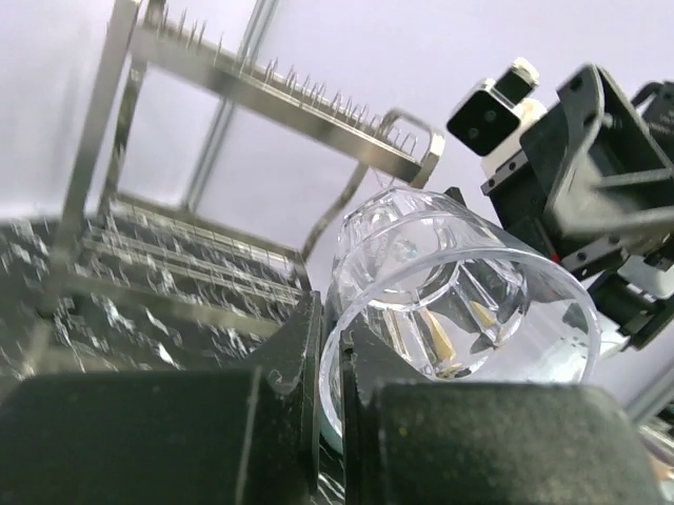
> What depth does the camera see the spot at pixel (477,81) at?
Around 764 mm
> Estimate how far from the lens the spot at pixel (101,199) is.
Around 704 mm
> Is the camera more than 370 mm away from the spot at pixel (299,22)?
Yes
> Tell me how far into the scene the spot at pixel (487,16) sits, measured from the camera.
Around 734 mm
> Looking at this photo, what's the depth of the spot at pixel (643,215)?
Around 181 mm
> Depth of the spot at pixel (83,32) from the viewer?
Around 602 mm
